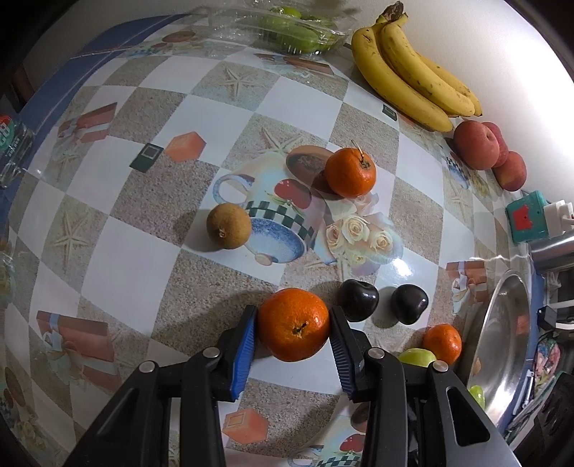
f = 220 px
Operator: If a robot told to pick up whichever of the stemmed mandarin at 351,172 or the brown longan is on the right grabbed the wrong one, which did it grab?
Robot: The brown longan
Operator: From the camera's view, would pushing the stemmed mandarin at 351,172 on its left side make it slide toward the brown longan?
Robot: No
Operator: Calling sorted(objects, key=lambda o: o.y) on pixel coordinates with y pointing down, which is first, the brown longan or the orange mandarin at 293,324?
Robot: The brown longan
